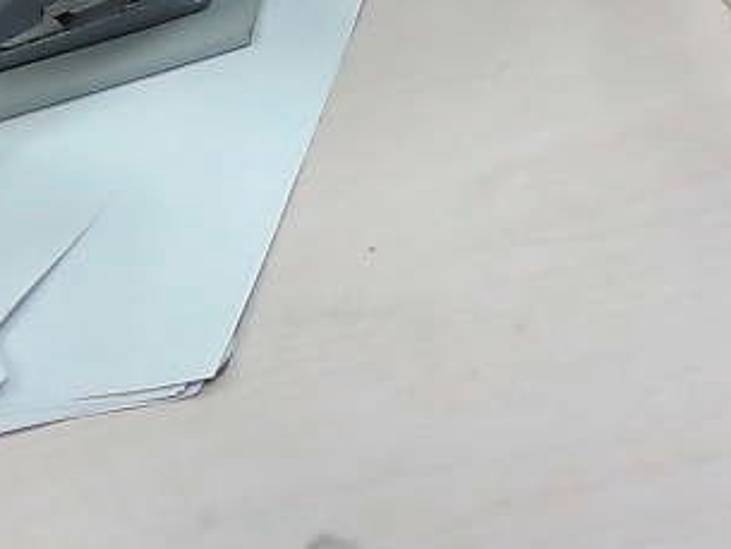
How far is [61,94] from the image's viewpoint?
1.853 ft

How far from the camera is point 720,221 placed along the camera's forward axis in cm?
32.9

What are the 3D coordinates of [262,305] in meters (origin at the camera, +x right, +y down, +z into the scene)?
(-0.035, 0.011, 0.372)

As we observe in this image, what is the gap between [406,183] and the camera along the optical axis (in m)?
0.399

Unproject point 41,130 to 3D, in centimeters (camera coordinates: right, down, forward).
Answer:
(-16.4, -7.3, 54.4)

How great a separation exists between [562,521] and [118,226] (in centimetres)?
24.4

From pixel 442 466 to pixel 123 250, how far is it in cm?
18.8

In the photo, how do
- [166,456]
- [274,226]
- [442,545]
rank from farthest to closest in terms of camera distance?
[274,226] > [166,456] > [442,545]

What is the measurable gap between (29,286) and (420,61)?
18.8 centimetres

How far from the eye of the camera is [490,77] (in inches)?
17.18

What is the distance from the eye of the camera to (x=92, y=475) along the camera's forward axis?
337 mm

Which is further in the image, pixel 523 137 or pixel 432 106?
pixel 432 106

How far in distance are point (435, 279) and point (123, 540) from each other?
12.3 cm

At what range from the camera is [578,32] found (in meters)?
0.441

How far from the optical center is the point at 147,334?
381mm

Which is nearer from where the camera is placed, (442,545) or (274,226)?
(442,545)

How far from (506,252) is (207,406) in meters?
0.106

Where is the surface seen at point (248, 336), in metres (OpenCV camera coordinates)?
(-0.039, 0.021, 0.362)

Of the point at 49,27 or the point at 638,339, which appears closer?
the point at 638,339

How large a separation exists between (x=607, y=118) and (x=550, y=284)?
0.086 metres

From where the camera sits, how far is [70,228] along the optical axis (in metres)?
0.457

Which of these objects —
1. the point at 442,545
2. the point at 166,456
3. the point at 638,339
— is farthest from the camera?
the point at 166,456

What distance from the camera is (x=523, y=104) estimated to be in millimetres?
414
